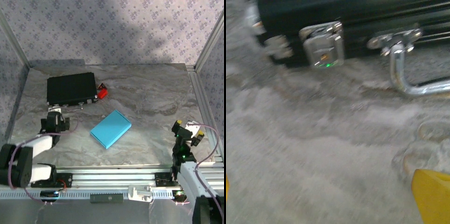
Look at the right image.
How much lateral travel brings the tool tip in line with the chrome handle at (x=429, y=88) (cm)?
7.8 cm right.
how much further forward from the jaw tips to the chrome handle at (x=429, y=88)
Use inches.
Approximately 2.2 in.
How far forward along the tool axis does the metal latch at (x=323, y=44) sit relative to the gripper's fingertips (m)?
Approximately 0.069 m.
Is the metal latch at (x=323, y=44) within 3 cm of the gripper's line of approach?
No.
